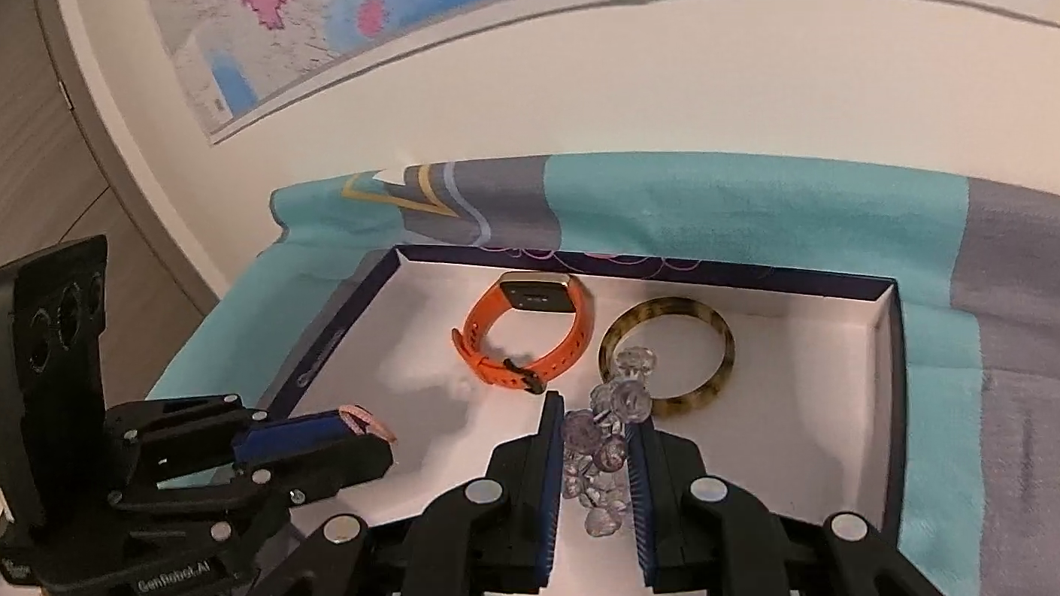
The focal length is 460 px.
Query: the orange watch seen at x=519, y=291 broader than 6 inches
A: No
B: Yes
Result: A
Query: Work out how far the orange watch seen at x=519, y=291 is from the camera's viewpoint.
A: 1.6 inches
B: 9.6 inches
C: 5.2 inches
D: 2.9 inches
Result: B
